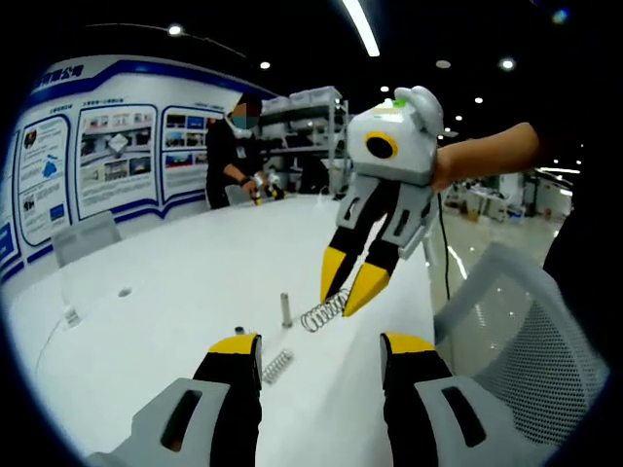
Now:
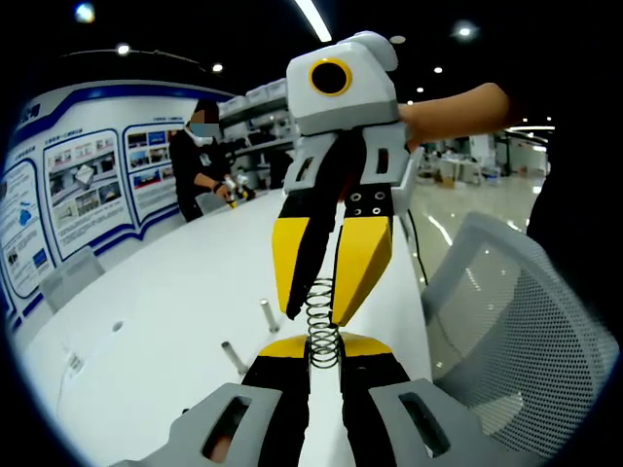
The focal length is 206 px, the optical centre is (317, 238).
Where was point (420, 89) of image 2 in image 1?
[458, 118]
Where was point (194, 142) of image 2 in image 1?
[233, 133]
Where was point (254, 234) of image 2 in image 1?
[279, 232]
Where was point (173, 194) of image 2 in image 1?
[203, 179]
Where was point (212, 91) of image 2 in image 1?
[256, 87]
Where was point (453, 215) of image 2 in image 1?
[472, 249]
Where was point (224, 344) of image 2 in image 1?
[237, 329]
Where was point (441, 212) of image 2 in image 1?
[461, 244]
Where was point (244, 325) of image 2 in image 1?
[258, 315]
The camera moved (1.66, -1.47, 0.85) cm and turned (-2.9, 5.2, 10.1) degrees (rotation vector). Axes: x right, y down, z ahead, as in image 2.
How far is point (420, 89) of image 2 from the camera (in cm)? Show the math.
Match in image 1: (458, 118)
Lens distortion: too large to triangulate
Depth by eye ≈ 364.5 cm
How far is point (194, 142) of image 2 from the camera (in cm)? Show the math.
Match in image 1: (233, 133)
Lens distortion: too large to triangulate
Depth by eye ≈ 111.3 cm
